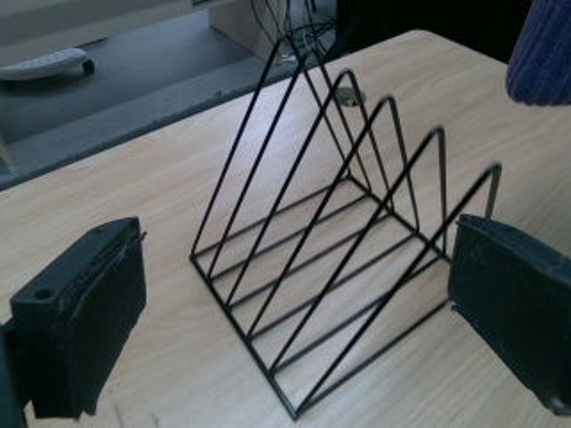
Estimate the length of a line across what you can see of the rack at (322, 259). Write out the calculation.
True size ≈ 20.5 cm
Edges: (261, 368), (395, 104)
Size in the image = √((395 - 261)² + (368 - 104)²) = 296 px
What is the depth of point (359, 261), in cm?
34.5
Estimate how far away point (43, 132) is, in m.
1.44
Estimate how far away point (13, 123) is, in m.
1.48
